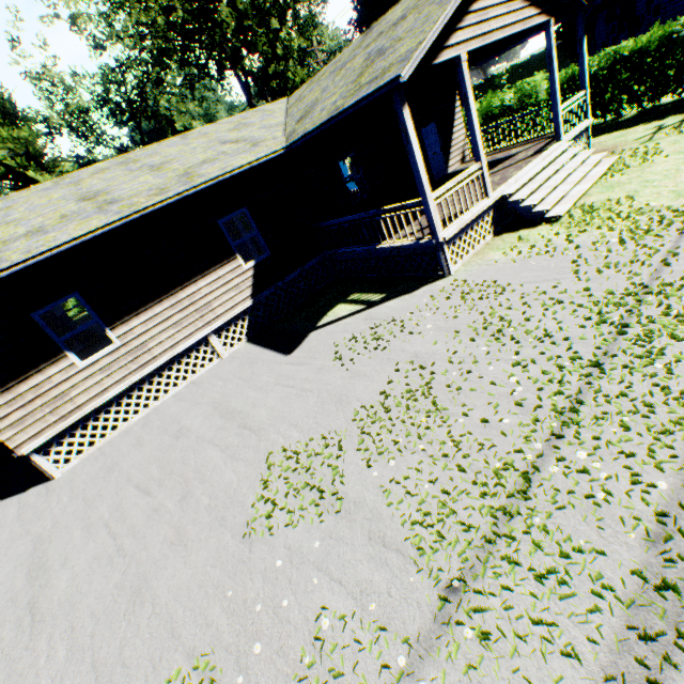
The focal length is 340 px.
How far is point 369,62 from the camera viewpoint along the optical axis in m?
8.48

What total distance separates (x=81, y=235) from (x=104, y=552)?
19.8 ft

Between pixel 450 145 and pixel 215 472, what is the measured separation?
16.7 metres

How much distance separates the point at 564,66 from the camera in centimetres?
6588

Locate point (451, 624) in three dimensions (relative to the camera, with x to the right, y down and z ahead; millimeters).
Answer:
(968, 2499, 3023)

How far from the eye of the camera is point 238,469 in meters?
5.95

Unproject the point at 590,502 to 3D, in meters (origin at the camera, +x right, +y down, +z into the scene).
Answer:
(2.46, 1.59, 3.38)

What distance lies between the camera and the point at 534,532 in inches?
132

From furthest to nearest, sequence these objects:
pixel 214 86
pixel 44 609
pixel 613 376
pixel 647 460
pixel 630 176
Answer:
1. pixel 214 86
2. pixel 630 176
3. pixel 44 609
4. pixel 613 376
5. pixel 647 460

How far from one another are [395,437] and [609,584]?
2738 mm

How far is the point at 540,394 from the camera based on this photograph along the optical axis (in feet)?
15.4

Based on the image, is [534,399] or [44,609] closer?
[534,399]

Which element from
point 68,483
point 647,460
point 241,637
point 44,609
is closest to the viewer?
point 647,460

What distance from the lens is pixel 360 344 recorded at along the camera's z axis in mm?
7887

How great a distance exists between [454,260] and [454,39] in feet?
16.5

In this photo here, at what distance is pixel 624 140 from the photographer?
41.2 ft

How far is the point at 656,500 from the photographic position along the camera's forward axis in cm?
318

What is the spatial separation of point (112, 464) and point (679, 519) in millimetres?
9710

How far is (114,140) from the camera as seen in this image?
52969mm

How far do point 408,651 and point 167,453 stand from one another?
617 cm

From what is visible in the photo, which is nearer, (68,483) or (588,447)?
(588,447)

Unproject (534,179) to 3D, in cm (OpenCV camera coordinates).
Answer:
(587, -496, 1040)

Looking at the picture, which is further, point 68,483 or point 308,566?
point 68,483
